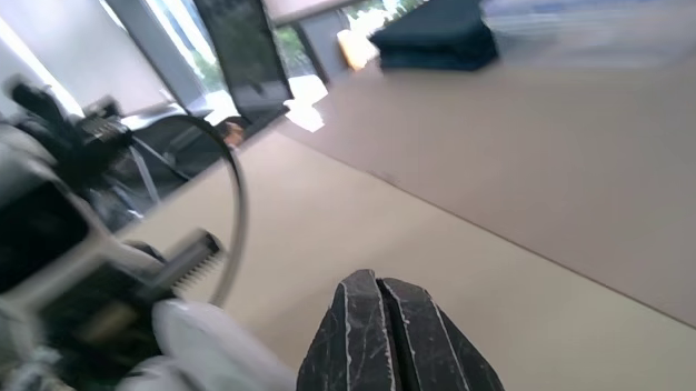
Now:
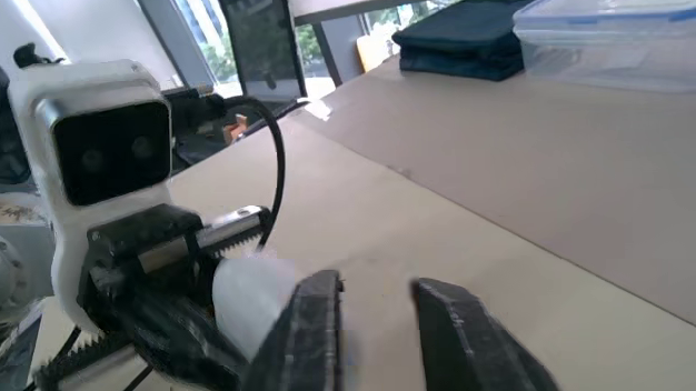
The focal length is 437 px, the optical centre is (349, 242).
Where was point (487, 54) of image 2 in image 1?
[460, 46]
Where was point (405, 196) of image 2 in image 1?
[388, 204]
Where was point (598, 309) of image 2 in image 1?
[578, 310]
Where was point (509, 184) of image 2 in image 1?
[489, 183]
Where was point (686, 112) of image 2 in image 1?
[661, 89]
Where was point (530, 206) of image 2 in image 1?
[510, 204]
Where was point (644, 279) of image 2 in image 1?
[622, 275]
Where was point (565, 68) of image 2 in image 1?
[538, 52]
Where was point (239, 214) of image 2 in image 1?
moved
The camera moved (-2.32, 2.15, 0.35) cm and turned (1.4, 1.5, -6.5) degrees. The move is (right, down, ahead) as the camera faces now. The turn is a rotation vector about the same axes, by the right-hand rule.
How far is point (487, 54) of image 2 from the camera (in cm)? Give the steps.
In image 1: (460, 46)
Lens distortion: small
With the camera's turn undone = (460, 46) rotated by (-1.4, -1.5, 6.5) degrees = (467, 73)
Disparity in x = 467 - 487 = -20 px
Pixels from centre = 467 - 349 = 118 px
Depth = (focal length * move right - pixels from centre * move ahead) / disparity = (437 * (-2.32) - 118 * 0.35) / (-20) = (-1013.84 - 41.3) / (-20) = -1055.14 / (-20) = 52.8 cm
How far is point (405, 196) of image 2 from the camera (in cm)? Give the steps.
In image 1: (388, 204)
Lens distortion: small
With the camera's turn undone = (388, 204) rotated by (-1.4, -1.5, 6.5) degrees = (380, 219)
Disparity in x = 380 - 405 = -25 px
Pixels from centre = 380 - 349 = 31 px
Depth = (focal length * move right - pixels from centre * move ahead) / disparity = (437 * (-2.32) - 31 * 0.35) / (-25) = (-1013.84 - 10.85) / (-25) = -1024.69 / (-25) = 41.0 cm
